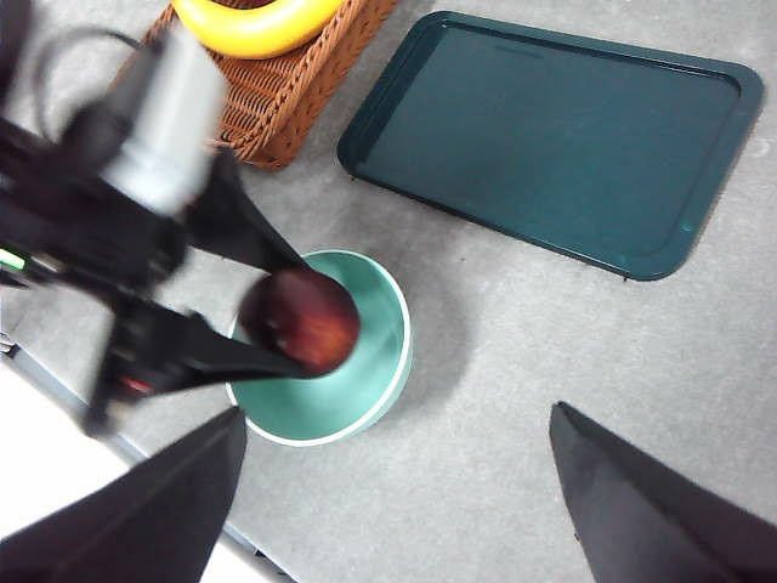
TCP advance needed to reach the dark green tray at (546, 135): 29.7 centimetres
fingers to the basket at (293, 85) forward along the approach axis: 32.6 centimetres
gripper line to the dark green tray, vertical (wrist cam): 3.4 centimetres up
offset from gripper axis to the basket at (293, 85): 7.7 centimetres left and 6.6 centimetres up
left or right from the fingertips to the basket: left
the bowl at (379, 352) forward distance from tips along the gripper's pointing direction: 21.0 centimetres
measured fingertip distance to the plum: 15.7 centimetres
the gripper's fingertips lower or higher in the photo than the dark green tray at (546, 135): lower
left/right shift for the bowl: 1.2 centimetres left
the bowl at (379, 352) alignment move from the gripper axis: 1.2 centimetres left and 9.3 centimetres down
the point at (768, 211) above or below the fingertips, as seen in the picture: above
